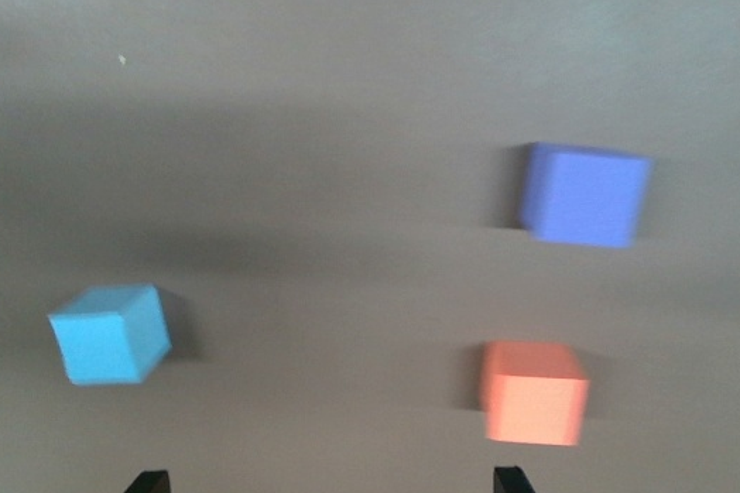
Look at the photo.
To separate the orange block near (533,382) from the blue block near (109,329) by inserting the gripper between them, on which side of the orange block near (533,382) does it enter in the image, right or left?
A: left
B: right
A
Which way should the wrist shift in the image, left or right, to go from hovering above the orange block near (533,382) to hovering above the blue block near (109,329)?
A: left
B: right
A
